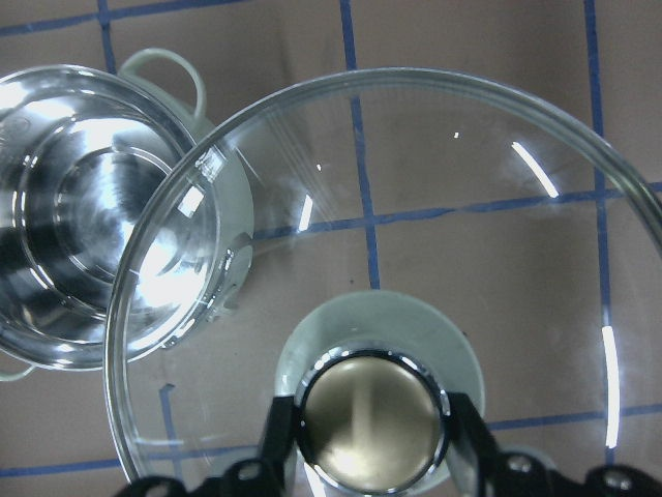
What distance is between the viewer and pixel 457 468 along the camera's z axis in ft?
0.45

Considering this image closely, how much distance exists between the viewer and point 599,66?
46.9cm

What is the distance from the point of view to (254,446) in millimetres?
463

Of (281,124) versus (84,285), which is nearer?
(281,124)

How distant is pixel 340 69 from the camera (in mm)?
480

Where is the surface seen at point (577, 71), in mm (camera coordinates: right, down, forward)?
(240, -173, 470)

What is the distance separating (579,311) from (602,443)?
0.15 metres

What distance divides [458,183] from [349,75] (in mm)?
306

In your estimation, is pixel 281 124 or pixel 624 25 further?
pixel 624 25

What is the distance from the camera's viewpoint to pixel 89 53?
0.49 metres

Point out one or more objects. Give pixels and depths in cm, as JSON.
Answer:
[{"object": "pot", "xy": [92, 216], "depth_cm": 46.4}, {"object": "lid", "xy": [372, 301], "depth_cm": 17.2}]

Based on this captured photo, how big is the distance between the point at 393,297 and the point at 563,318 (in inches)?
15.62

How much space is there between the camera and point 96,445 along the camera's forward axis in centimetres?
53.6

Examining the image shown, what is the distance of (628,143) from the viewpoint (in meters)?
0.48

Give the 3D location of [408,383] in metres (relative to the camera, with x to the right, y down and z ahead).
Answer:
(0.023, 0.041, 0.145)

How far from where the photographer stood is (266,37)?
478 mm

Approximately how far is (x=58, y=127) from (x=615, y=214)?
53.9 centimetres
